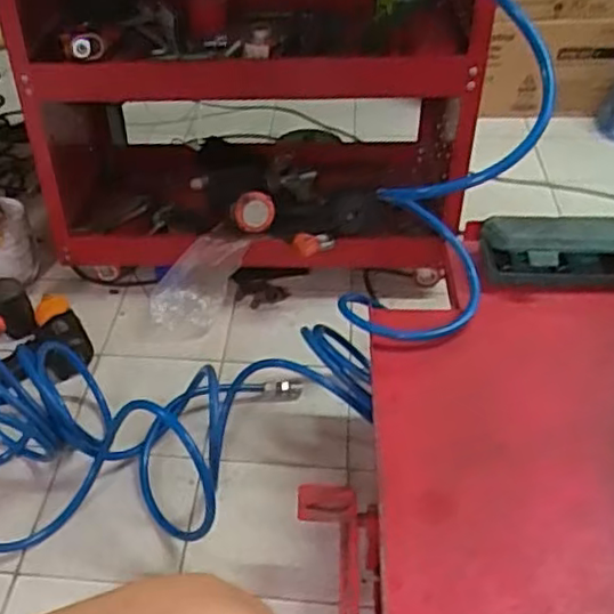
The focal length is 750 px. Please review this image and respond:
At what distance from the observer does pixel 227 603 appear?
37.3cm

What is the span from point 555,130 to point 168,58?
41.71 inches

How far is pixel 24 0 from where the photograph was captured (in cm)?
128.2

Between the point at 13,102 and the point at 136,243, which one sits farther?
the point at 13,102

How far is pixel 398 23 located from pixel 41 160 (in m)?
0.650

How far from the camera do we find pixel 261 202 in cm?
118.2

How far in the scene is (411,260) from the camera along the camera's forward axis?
1.292 m

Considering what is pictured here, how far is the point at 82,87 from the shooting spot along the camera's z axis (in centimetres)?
107.2

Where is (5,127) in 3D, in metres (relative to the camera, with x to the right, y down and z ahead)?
(-0.702, -0.415, 1.686)

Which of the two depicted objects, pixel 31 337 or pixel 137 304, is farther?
pixel 137 304

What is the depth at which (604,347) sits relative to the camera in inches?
37.06

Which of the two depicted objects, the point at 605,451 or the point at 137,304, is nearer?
the point at 605,451

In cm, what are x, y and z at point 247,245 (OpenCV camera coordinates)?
(-10.4, -10.0, 124.6)

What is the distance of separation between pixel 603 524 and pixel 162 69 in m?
0.797

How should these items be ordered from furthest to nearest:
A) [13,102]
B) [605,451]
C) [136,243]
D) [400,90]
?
1. [13,102]
2. [136,243]
3. [400,90]
4. [605,451]

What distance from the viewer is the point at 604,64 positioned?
1882mm

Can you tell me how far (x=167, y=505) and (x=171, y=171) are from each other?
0.759 meters

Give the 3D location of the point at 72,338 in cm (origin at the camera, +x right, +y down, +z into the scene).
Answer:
(-36.0, 4.8, 110.7)

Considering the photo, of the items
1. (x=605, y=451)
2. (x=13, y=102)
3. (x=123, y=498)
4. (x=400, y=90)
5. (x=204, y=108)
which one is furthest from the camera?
(x=204, y=108)

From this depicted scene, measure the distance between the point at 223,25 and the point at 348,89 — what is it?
401 millimetres

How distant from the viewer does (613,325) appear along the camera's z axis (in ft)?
3.210

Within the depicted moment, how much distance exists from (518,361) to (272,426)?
1.202 feet

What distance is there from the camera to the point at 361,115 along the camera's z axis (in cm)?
179.1
